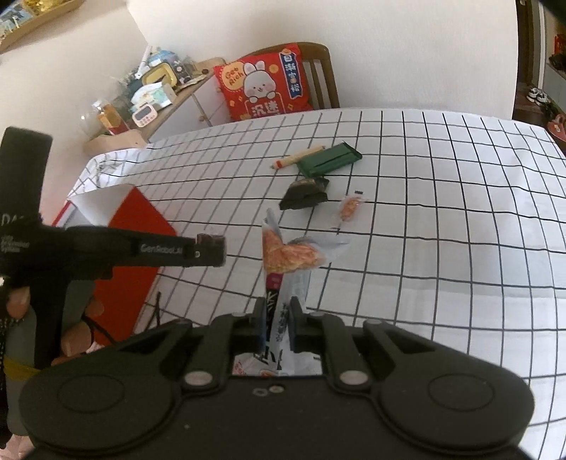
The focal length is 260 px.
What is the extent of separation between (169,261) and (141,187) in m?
0.478

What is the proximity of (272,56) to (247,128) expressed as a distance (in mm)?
567

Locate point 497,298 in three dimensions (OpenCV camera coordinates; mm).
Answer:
(215, 55, 185)

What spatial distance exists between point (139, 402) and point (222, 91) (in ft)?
3.715

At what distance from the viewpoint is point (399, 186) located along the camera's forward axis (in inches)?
11.92

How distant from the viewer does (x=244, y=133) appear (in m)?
0.503

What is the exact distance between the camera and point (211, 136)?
0.551 meters

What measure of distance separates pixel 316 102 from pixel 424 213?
0.900 metres

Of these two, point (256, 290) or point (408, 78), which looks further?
point (408, 78)

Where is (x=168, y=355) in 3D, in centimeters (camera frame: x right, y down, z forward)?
(-3.1, 3.2, 6.6)

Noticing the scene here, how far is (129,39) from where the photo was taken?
0.798 meters

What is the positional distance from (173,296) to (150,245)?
0.212 m

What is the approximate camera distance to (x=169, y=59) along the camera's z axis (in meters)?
0.871

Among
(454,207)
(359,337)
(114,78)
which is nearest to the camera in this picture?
(359,337)

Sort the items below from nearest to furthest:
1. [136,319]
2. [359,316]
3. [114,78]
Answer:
1. [359,316]
2. [136,319]
3. [114,78]

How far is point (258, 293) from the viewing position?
28.4 cm

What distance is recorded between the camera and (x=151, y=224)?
342 millimetres

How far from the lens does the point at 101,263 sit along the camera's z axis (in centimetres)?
11.2

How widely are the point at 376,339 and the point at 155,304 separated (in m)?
0.322

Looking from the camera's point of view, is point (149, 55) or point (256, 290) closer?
point (256, 290)

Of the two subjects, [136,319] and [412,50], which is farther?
[412,50]

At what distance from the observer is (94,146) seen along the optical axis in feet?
2.392

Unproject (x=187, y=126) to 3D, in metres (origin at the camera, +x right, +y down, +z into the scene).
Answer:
(-0.320, -0.410, 0.830)
